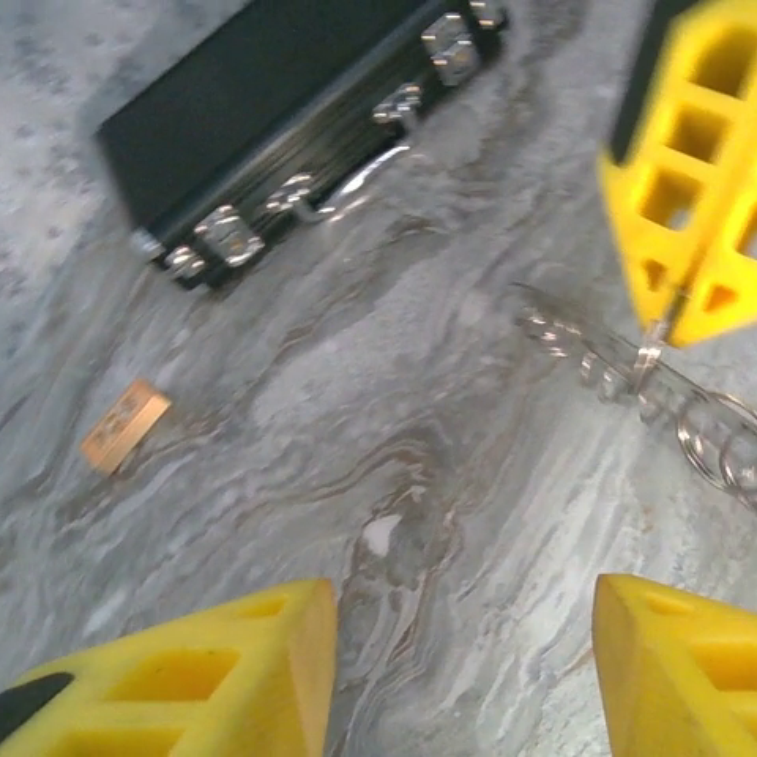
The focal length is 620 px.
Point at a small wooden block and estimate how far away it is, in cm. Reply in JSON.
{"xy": [123, 426], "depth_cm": 40.1}
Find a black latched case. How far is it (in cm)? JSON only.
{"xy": [298, 98], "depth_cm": 39.9}
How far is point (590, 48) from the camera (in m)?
0.414
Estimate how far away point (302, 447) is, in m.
0.351
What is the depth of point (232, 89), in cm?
44.2
